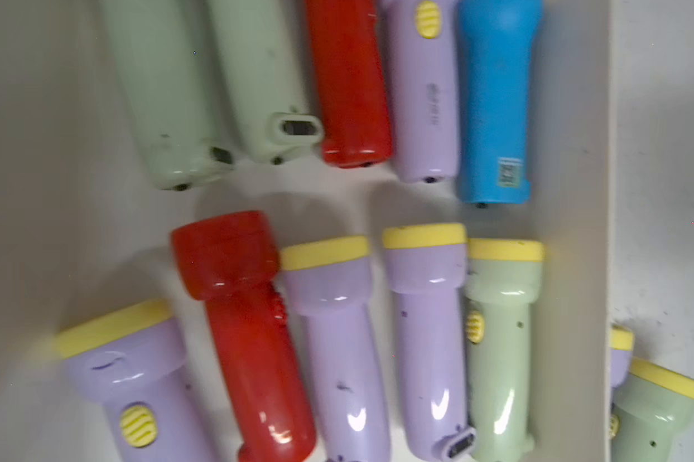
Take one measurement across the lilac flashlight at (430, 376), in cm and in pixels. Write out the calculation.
True span ~ 11.6 cm
Endpoints: (423, 225), (435, 461)
Span in the image = sqrt((435 - 423)**2 + (461 - 225)**2) = 236 px
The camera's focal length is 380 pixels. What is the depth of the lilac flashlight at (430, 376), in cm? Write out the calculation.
Distance = focal length * true span / span in the image = 380 * 11.6 / 236 = 18.7 cm
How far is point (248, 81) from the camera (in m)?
0.175
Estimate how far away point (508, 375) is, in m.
0.205
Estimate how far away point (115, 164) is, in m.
0.195
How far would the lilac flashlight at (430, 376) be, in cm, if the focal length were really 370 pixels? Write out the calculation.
Distance = focal length * true span / span in the image = 370 * 11.6 / 236 = 18.2 cm
